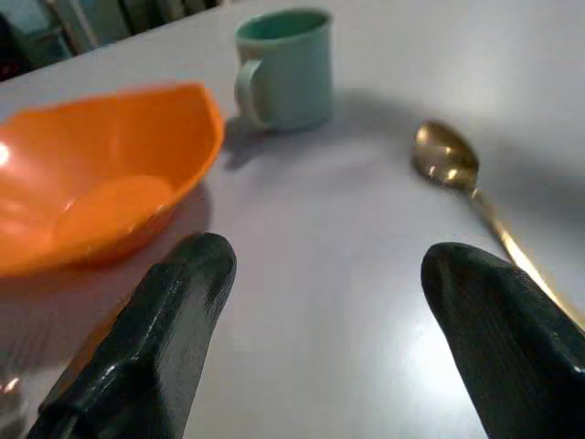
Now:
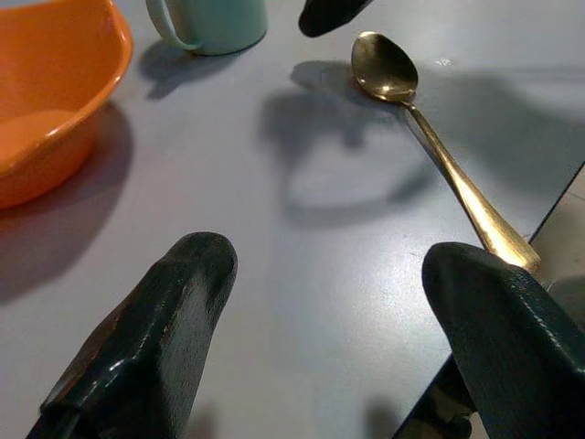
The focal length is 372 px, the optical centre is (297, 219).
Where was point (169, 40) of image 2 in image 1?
[249, 119]
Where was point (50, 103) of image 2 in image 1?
[142, 170]
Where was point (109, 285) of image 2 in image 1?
hidden
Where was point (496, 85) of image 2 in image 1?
[559, 173]
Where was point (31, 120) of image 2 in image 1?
[125, 183]
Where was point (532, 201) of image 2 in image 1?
out of view
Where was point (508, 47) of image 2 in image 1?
[569, 136]
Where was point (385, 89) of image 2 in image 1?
[447, 173]
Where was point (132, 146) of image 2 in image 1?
[211, 213]
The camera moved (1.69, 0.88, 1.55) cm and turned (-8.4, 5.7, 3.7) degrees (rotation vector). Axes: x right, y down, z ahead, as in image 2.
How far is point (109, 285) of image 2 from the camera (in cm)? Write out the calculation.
Match in image 1: hidden, so can't triangulate
Depth by eye ≈ 17.0 cm
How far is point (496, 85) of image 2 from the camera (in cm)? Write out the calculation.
Match in image 1: (559, 173)
Lens distortion: small
Without the rotation = (559, 173) rotated by (8.4, -5.7, -3.7) degrees = (509, 106)
Disparity in y = 106 − 85 = 21 px
Pixels from centre = 106 − 219 = -113 px
Depth = (focal length × move down − pixels from centre × move ahead) ÷ disparity = (372 × 0.88 − (-113) × 1.55) ÷ 21 = (327.36 − (-175.15)) ÷ 21 = 502.51 ÷ 21 = 23.9 cm
